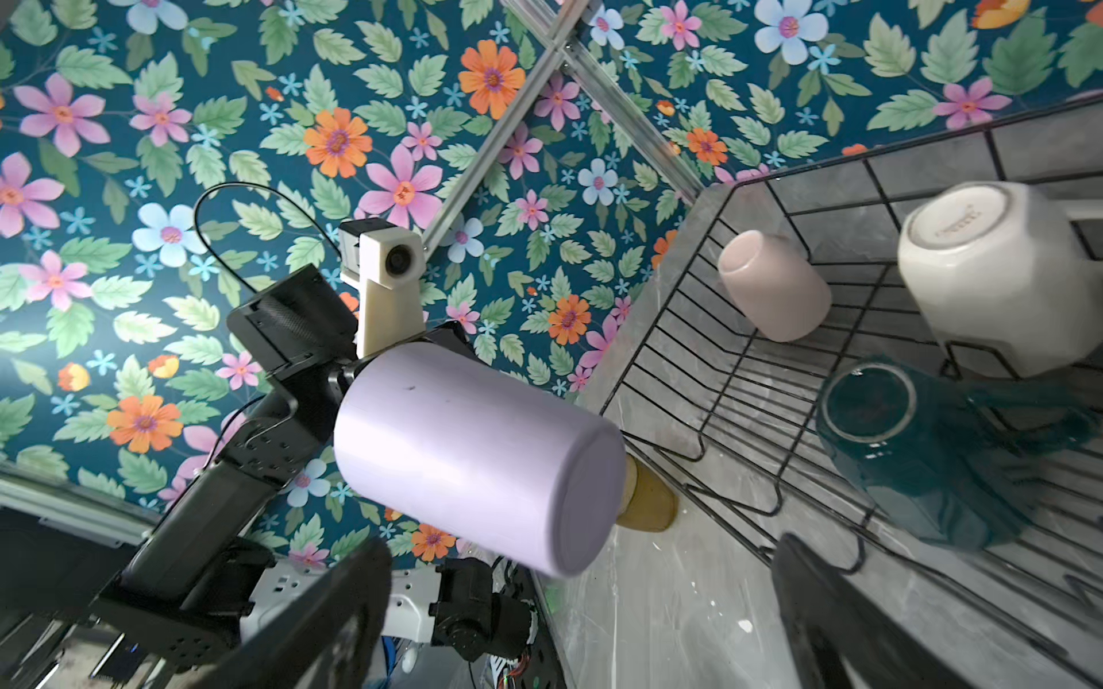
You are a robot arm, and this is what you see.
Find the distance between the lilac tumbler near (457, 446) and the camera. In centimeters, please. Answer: Approx. 16.6 cm
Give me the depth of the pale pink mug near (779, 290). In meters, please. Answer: Approx. 0.388 m
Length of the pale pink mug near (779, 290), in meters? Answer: Approx. 0.122 m
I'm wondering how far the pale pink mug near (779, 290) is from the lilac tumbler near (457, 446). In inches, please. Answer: Approx. 13.8 in
